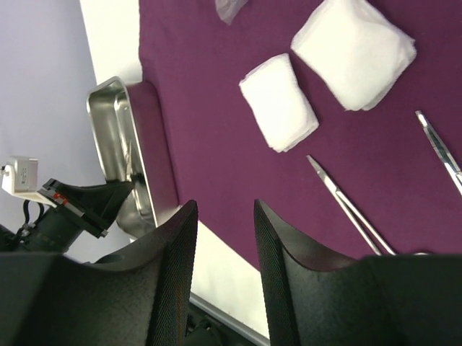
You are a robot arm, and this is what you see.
Q: How far to the side of the end effector does the thin metal instrument seen at (451, 166) lie in m? Use a full sentence.
A: The off-center distance of the thin metal instrument seen at (451, 166) from the gripper centerline is 0.135 m to the right.
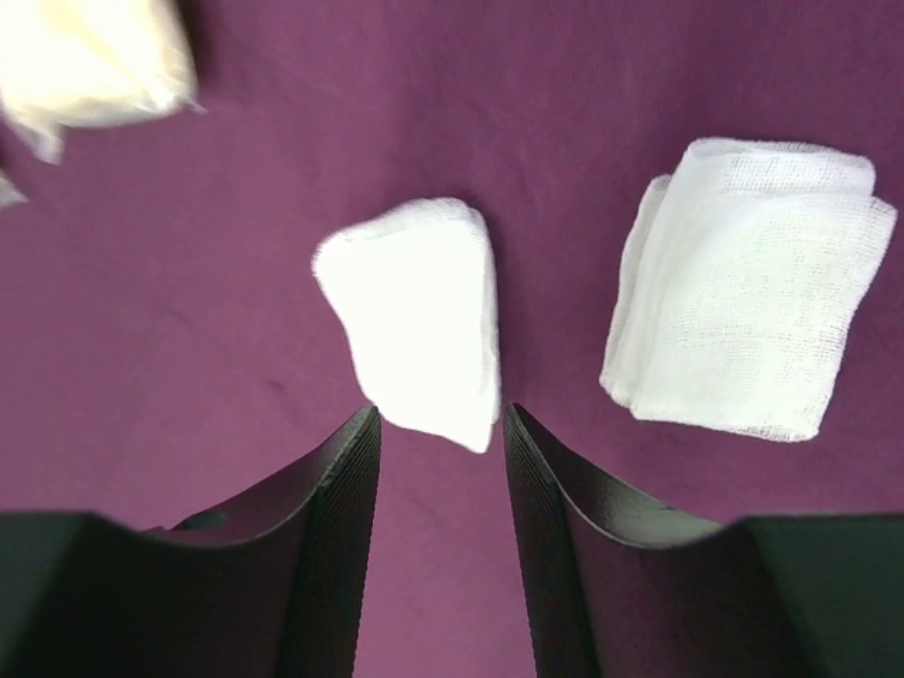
Q: How far to the side of the end effector does the cloth seen at (406, 278) lie in m? Use a full sentence.
A: The off-center distance of the cloth seen at (406, 278) from the gripper centerline is 0.011 m to the left.
